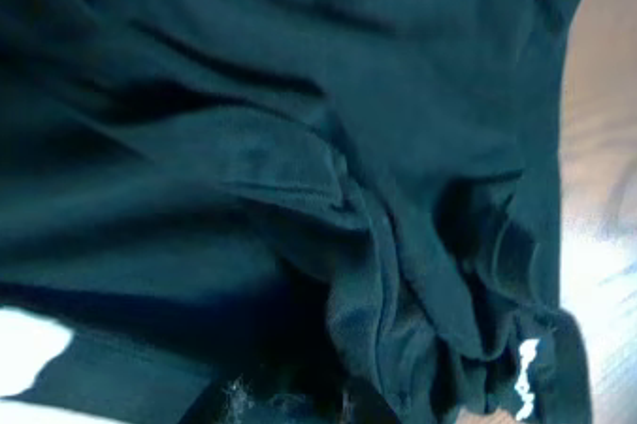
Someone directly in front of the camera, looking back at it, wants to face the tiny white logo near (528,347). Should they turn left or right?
left
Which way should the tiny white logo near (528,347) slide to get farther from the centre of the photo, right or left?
right
